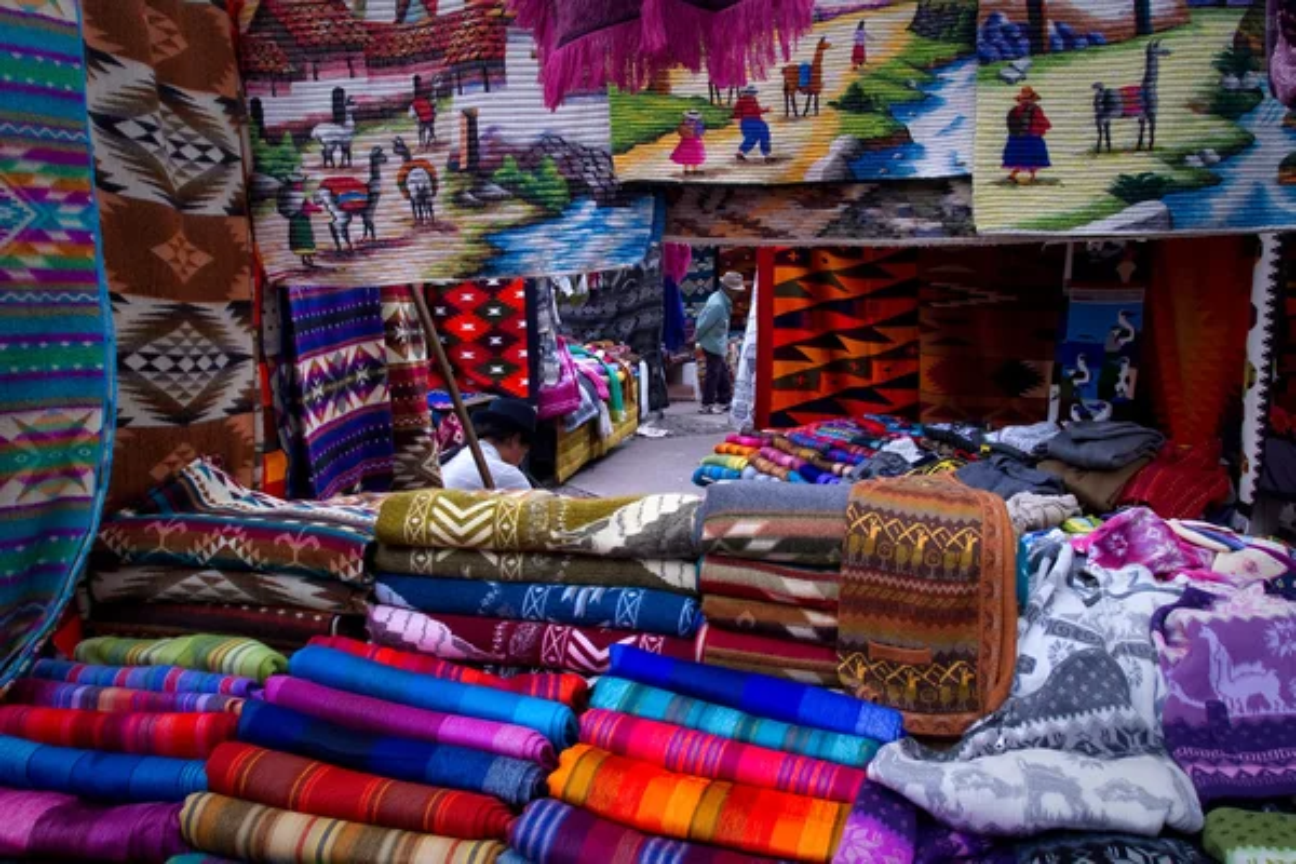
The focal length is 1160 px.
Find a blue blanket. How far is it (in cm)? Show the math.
Position in the image: (545, 601)
Opposite edges: (376, 588), (700, 614)
Size in pixels = √((700 − 376)² + (614 − 588)²) = 325 px
Actual size ≈ 52.6 cm
Depth = focal length × actual size / size in pixels = 1160 × 52.6 / 325 = 187.7 cm
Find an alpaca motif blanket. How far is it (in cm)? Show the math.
Position in the image: (543, 521)
Opposite edges: (379, 517), (690, 525)
Size in pixels = √((690 − 379)² + (525 − 517)²) = 311 px
Actual size ≈ 51.0 cm
Depth = focal length × actual size / size in pixels = 1160 × 51.0 / 311 = 190.2 cm
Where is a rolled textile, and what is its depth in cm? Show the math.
Position in the image: (513, 642)
Opposite edges: (370, 629), (690, 655)
Size in pixels = √((690 − 370)² + (655 − 629)²) = 321 px
Actual size ≈ 52.2 cm
Depth = focal length × actual size / size in pixels = 1160 × 52.2 / 321 = 188.6 cm
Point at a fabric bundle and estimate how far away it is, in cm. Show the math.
Position in the image: (389, 754)
Opposite edges: (238, 724), (541, 787)
Size in pixels = √((541 − 238)² + (787 − 724)²) = 309 px
Actual size ≈ 45.0 cm
Depth = focal length × actual size / size in pixels = 1160 × 45.0 / 309 = 168.9 cm
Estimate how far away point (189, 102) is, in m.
2.241
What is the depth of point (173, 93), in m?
2.229
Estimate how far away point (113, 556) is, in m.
2.088
